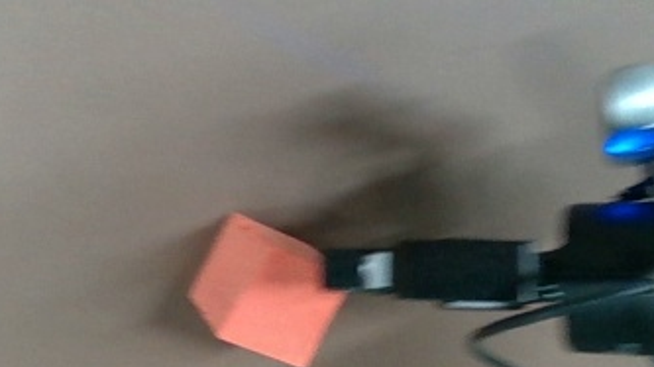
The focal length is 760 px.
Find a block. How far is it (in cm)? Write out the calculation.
Location: (258, 291)
Edges: (205, 263), (328, 324)
Size in pixels = √((328 - 205)² + (324 - 263)²) = 137 px
Actual size ≈ 8.2 cm
Depth = focal length × actual size / size in pixels = 760 × 8.2 / 137 = 45.5 cm
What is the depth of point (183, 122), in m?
0.434
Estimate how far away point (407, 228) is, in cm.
51.0
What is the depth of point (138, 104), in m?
0.421
